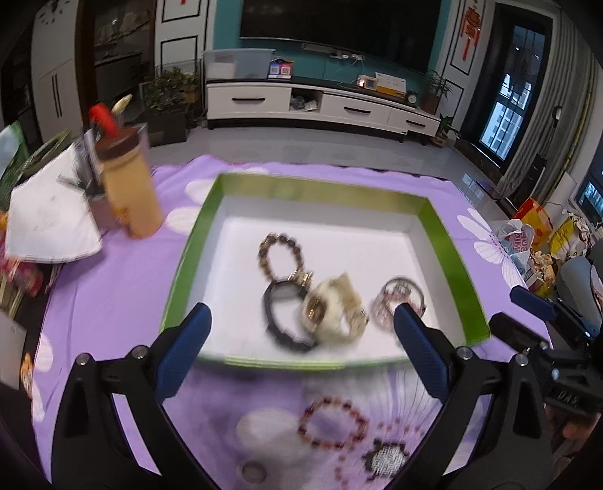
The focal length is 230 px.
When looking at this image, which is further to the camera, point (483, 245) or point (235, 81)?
point (235, 81)

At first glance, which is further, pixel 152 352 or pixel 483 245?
pixel 483 245

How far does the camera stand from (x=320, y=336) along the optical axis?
0.186 m

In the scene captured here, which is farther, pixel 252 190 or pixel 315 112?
pixel 315 112

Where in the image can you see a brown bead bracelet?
(280, 254)

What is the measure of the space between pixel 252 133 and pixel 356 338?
162.7 cm

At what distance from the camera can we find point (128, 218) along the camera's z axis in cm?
23.1

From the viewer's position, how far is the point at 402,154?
1707 millimetres

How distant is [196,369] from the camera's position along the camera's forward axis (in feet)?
0.564

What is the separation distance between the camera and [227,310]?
218 millimetres

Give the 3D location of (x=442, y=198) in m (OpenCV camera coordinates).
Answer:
(0.311, -0.089, 0.439)

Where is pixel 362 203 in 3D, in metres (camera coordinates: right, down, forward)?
(0.079, -0.046, 0.290)

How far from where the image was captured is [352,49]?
1387 mm

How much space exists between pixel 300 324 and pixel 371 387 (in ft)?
0.316

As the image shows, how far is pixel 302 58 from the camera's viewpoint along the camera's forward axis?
1.470 meters

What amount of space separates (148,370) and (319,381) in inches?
6.57

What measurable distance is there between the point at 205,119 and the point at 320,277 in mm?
1767

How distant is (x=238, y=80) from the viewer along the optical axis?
128.8cm
